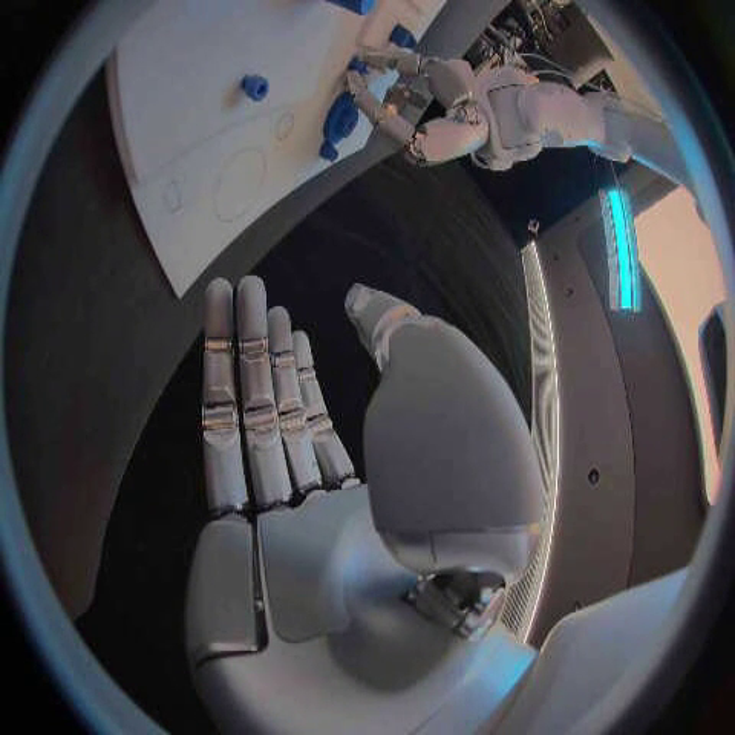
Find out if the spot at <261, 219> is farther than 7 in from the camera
Yes
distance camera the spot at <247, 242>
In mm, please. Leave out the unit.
228
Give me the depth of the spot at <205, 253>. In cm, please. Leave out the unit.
15.5
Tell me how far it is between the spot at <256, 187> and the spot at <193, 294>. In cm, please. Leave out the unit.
11.5
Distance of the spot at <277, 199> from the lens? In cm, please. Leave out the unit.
21.4
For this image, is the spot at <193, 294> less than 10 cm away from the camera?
No
